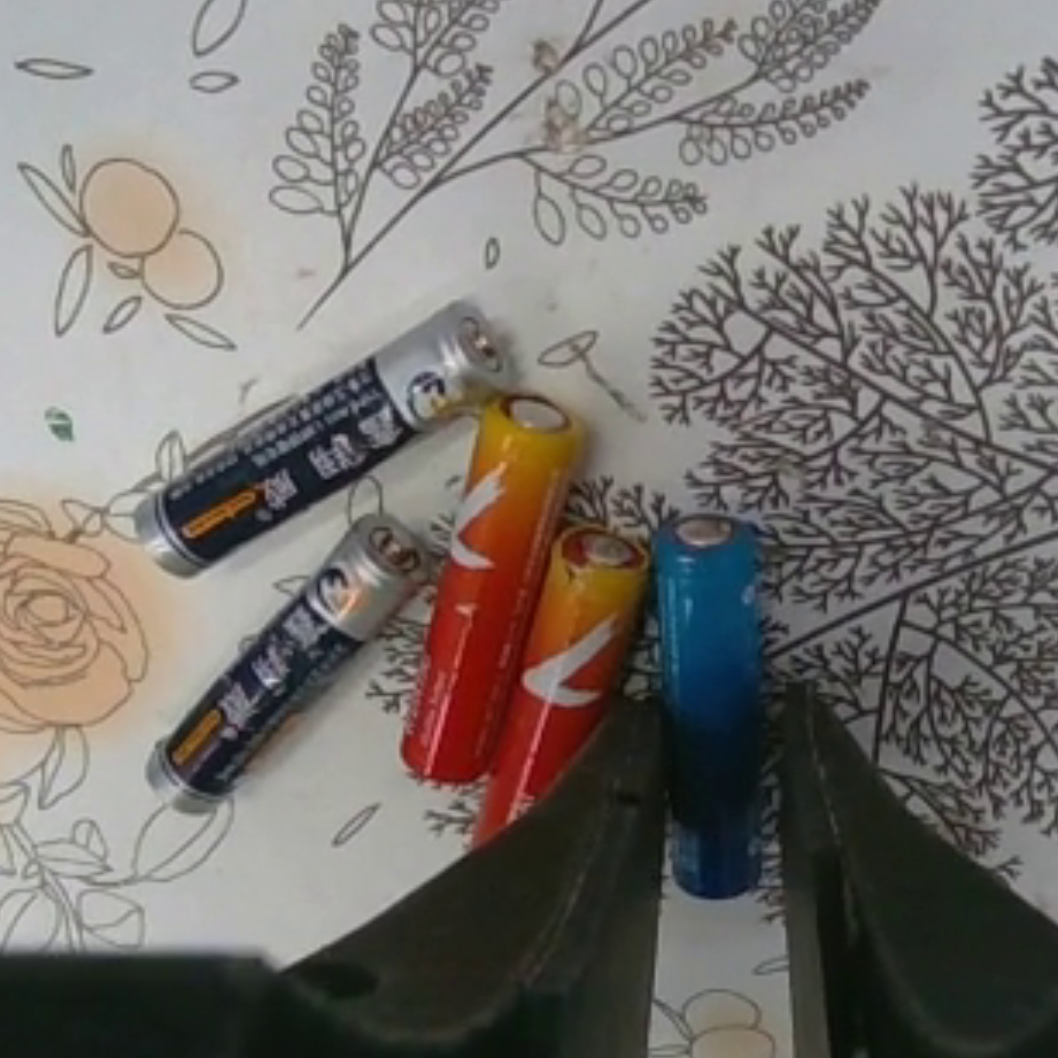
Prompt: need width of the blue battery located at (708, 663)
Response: 1.0 cm

